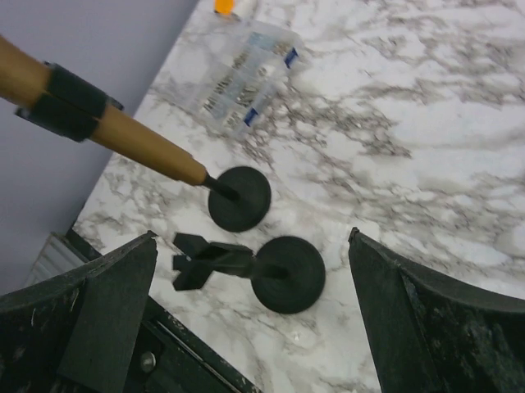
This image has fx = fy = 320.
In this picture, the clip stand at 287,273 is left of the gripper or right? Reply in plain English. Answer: The clip stand at 287,273? right.
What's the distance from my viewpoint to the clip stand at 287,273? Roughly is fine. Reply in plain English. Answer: Maybe 17 inches.
